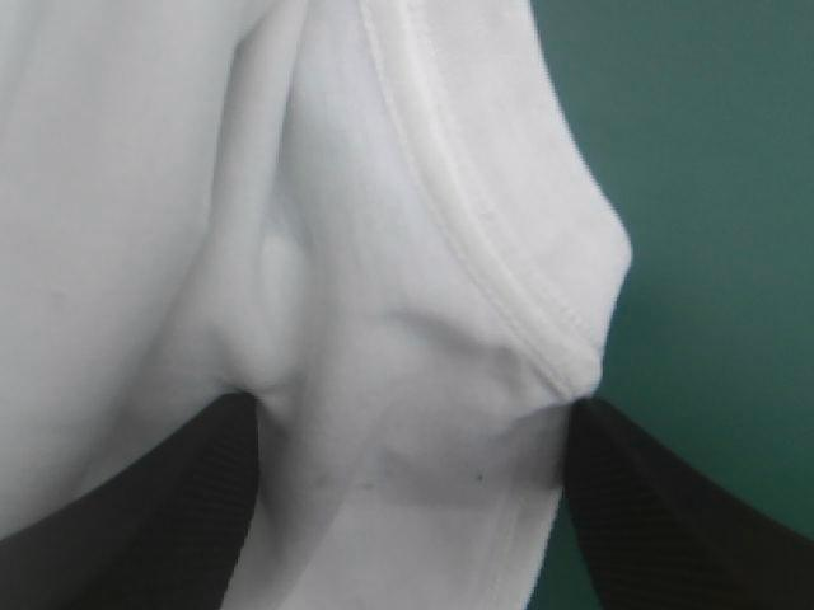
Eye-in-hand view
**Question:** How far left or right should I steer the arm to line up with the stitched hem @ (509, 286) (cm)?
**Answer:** From here, 1.7 centimetres to the right.

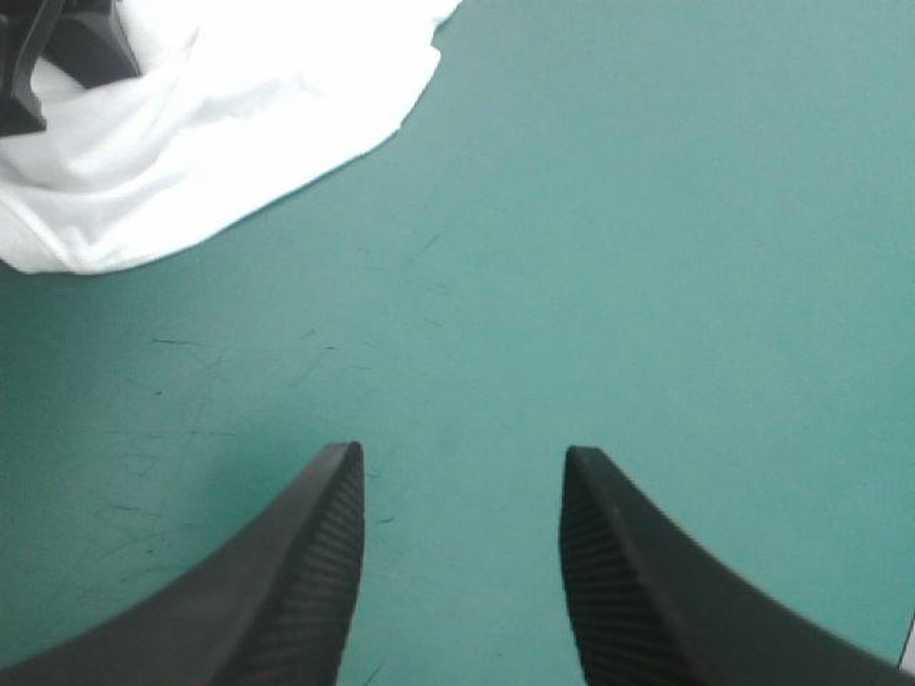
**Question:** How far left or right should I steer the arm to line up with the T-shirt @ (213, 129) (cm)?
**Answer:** From here, 12.6 centimetres to the left.

